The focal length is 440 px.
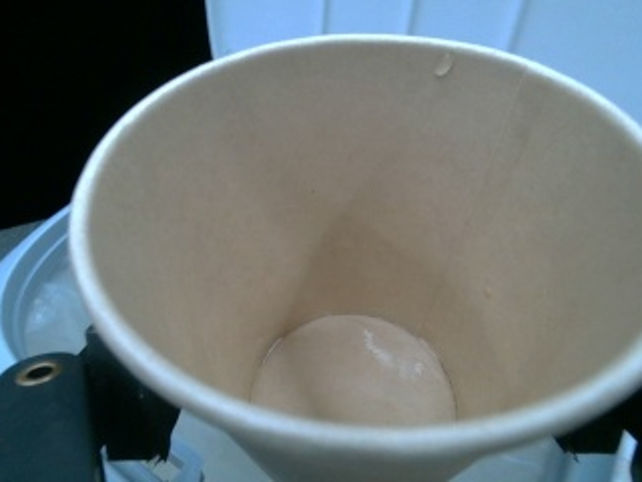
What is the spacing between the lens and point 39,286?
0.15 metres

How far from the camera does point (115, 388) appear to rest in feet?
0.22

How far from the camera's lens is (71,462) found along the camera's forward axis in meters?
0.05

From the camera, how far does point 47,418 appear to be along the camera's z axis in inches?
2.17

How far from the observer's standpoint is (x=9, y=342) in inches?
4.78

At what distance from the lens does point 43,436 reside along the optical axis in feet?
0.17

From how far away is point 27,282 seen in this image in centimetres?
14.6

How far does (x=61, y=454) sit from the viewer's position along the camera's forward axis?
0.05m

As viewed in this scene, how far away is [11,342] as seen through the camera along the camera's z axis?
0.12m
